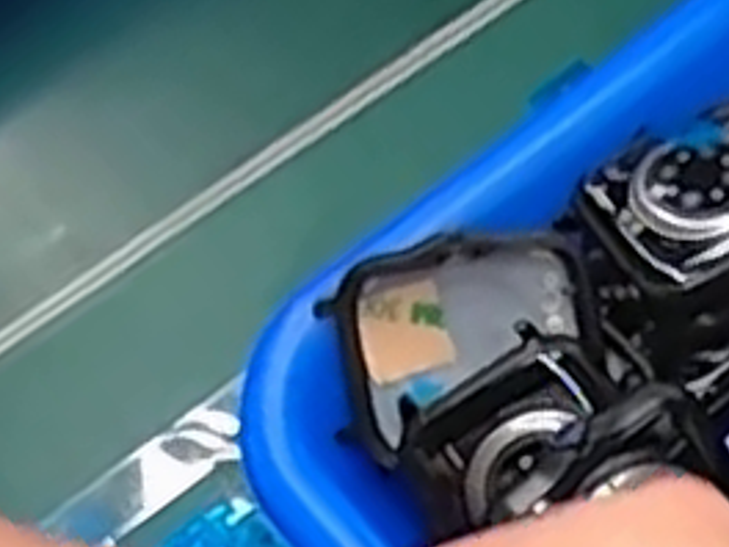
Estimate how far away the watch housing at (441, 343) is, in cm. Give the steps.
Edge pixels: (348, 386), (566, 240)
Real size: about 4.4 cm
Apparent size = sqrt((566 - 348)^2 + (386 - 240)^2) = 262 px
Focal length: about 1660 px
Distance from the camera = focal length * real size / apparent size = 1660 * 4.4 / 262 = 27.9 cm
